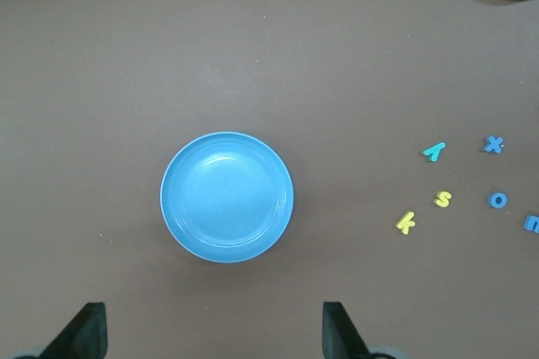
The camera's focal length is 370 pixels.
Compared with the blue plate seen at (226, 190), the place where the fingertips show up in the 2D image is lower.
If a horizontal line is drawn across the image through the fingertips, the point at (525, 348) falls below it.
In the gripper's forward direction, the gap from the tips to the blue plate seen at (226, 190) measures 39.8cm.
